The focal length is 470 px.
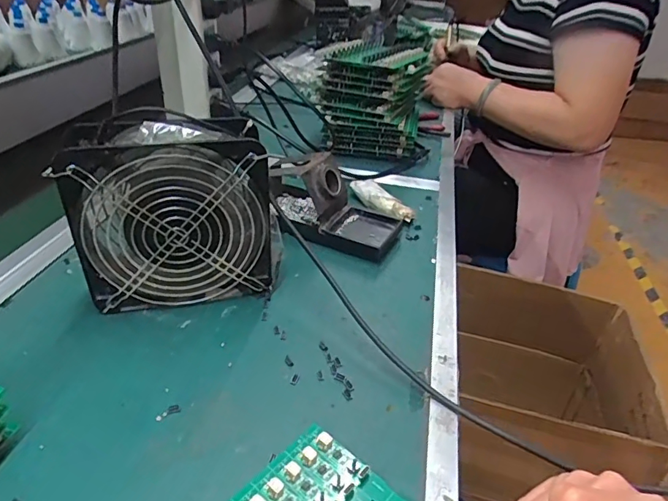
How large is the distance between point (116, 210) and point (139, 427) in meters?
0.157

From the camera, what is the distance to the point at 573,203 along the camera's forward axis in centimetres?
98.9

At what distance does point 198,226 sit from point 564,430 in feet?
2.005

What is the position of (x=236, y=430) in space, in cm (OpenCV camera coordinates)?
(-6.6, 12.3, 32.2)

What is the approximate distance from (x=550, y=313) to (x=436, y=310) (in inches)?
27.00

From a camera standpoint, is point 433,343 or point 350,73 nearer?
point 433,343

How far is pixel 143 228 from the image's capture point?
0.367 meters

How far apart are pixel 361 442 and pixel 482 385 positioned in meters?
0.945

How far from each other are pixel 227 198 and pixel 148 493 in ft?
0.687

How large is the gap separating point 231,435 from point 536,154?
0.841 m

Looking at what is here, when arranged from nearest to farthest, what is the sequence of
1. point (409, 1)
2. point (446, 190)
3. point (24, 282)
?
point (24, 282)
point (446, 190)
point (409, 1)

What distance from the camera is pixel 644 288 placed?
1755 mm

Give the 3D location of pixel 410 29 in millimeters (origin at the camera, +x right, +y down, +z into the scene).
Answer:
(196, -568, 1216)

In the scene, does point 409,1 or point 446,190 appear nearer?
point 446,190

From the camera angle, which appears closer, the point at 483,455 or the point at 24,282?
the point at 24,282

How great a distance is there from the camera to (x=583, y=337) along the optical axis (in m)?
1.011

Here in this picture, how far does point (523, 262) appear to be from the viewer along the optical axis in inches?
40.09

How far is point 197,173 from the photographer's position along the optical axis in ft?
1.171

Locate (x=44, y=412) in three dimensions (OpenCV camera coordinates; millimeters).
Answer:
(-199, 112, 325)

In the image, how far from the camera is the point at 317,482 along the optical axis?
11.33 inches

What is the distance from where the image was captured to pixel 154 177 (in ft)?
1.154

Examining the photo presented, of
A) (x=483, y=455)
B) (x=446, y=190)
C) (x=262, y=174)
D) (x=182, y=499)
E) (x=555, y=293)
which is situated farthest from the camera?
(x=555, y=293)

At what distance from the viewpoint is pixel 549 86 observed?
88.5 cm
